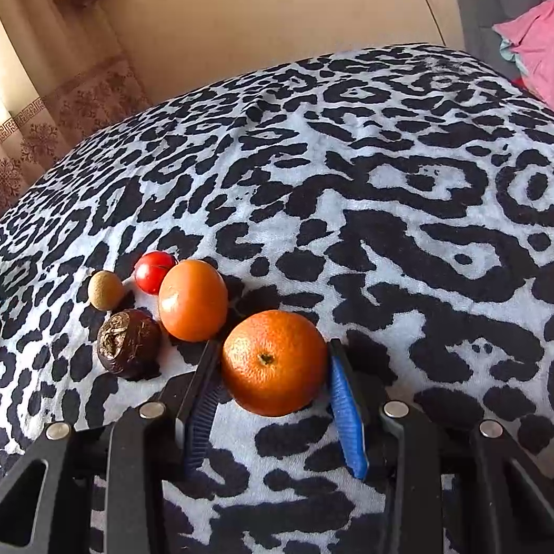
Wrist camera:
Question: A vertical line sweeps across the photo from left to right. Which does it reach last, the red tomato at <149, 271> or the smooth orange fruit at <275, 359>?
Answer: the smooth orange fruit

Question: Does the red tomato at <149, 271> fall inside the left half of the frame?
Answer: yes

